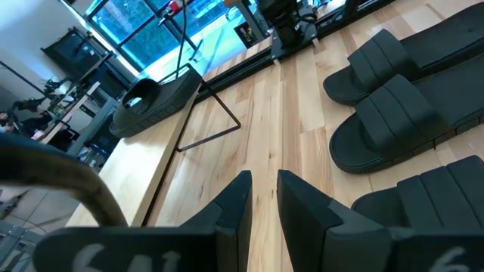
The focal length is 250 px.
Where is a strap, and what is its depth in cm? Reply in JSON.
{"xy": [398, 59], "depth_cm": 32.9}
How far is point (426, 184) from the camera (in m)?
0.213
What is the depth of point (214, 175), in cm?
49.7
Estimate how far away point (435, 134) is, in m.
0.265
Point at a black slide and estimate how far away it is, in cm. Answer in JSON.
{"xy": [411, 115], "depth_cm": 26.1}
